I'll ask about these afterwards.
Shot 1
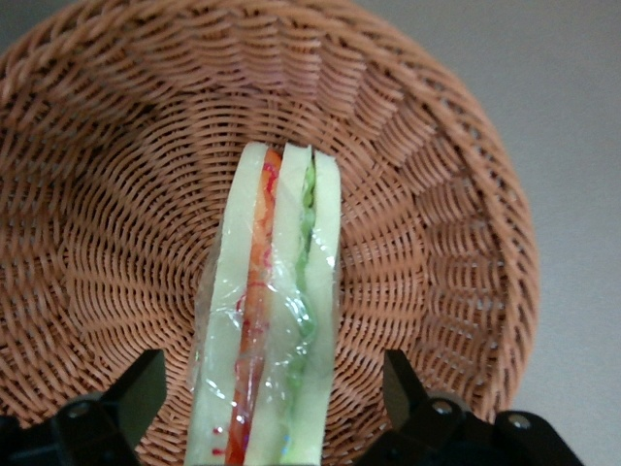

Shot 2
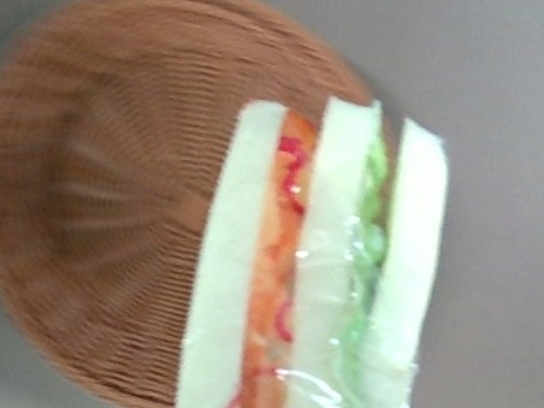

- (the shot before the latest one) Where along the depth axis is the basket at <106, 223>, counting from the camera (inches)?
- Approximately 8.5 in.
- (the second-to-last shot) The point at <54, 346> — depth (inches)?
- Depth: 8.8 in.
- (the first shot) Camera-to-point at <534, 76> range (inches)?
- Roughly 7.9 in from the viewpoint.
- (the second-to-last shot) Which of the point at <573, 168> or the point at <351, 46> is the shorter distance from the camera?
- Should be the point at <351, 46>.
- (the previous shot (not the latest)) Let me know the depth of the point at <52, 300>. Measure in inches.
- The depth is 8.8 in.
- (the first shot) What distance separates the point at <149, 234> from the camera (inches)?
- Somewhere near 8.5 in.
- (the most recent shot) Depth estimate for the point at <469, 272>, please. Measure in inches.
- 18.4 in.
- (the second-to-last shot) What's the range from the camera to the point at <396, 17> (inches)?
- The camera is 7.8 in from the point at <396, 17>.
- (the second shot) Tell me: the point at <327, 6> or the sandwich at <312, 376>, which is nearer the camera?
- The sandwich at <312, 376>, I think.
